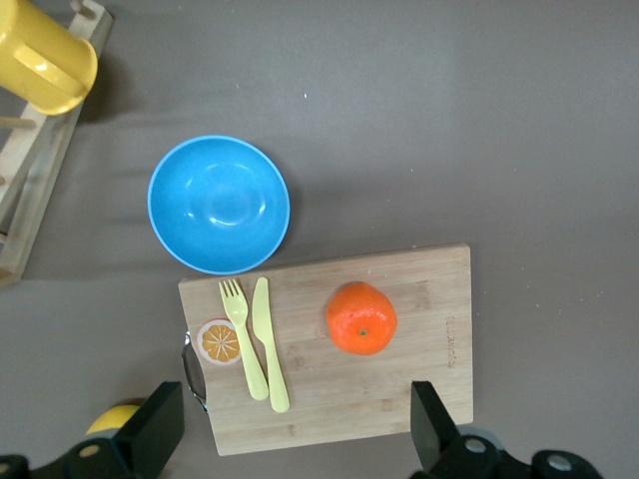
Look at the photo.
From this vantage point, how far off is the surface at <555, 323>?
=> 477 mm
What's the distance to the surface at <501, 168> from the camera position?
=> 425 mm
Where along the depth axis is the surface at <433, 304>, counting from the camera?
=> 447 mm
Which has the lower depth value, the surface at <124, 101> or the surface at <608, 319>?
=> the surface at <124, 101>
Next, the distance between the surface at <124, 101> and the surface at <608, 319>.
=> 614 mm
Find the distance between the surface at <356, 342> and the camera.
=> 394 mm
